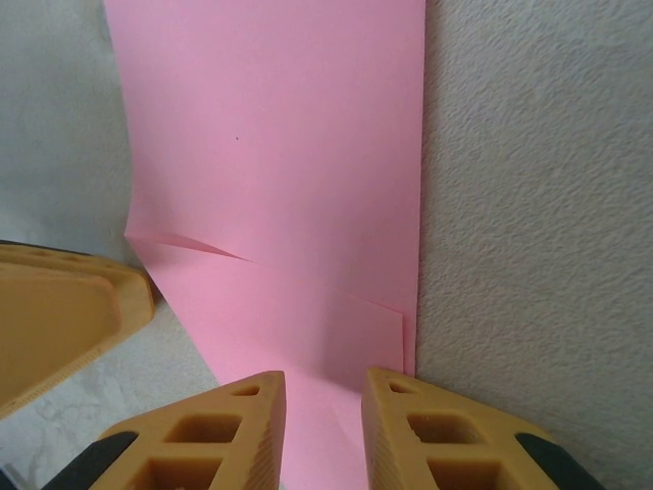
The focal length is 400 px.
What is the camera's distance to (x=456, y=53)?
6.6 centimetres

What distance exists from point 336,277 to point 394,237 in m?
0.018

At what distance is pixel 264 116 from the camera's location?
93mm

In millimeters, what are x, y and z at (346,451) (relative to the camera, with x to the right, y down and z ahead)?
(6, 55, 105)

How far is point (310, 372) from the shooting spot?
0.340ft

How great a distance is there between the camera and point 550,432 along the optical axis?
0.236 ft

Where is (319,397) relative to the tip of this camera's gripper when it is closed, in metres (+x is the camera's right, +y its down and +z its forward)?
(-0.002, 0.006, 0.010)

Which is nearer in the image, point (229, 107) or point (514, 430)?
point (514, 430)

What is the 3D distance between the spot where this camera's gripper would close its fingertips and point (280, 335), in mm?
21

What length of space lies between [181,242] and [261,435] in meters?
0.074

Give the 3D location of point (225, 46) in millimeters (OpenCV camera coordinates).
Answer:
(-23, -46, 95)

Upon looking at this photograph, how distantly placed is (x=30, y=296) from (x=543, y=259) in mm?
108

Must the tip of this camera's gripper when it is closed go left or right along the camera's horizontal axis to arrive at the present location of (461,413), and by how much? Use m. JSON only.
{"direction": "right", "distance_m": 0.024}

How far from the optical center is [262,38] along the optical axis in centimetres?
8.8

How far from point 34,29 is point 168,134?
0.083 metres

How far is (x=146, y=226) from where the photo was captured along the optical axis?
0.436 ft

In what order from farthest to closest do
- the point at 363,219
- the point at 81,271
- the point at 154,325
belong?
the point at 154,325
the point at 81,271
the point at 363,219

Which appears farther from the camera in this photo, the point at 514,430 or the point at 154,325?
the point at 154,325

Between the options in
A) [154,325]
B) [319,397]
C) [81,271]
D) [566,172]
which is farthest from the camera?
[154,325]

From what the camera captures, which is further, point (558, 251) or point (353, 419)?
point (353, 419)

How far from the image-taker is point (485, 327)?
0.074 metres

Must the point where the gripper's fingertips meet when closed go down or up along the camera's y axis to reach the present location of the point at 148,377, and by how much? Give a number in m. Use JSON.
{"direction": "down", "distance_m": 0.020}

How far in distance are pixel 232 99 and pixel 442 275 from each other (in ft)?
0.211

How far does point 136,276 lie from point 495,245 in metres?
0.107

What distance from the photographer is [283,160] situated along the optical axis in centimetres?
9.3

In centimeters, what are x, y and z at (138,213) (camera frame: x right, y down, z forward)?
(-6.2, -1.0, 13.4)

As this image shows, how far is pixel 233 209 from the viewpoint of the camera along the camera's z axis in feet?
0.349
